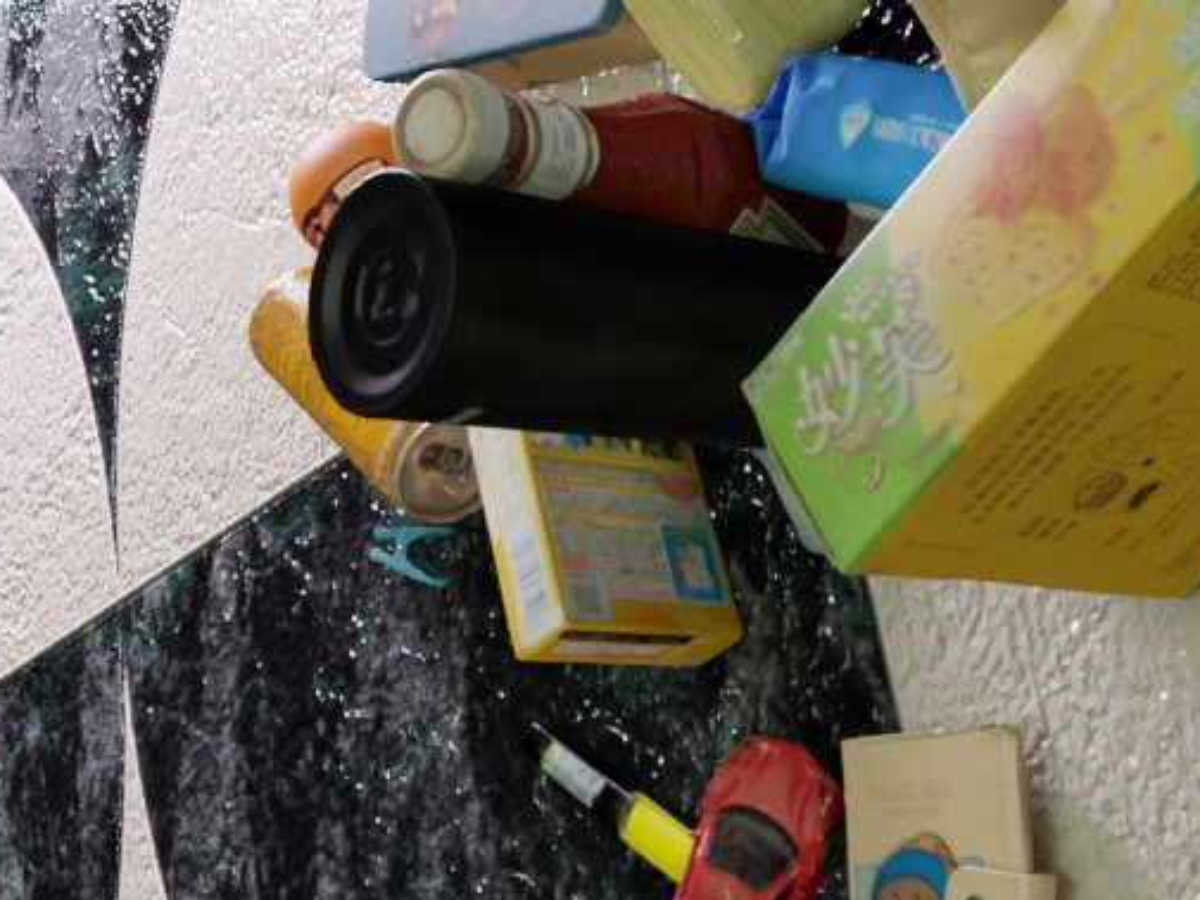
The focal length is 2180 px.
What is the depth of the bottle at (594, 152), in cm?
70.5
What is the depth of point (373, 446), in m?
0.92
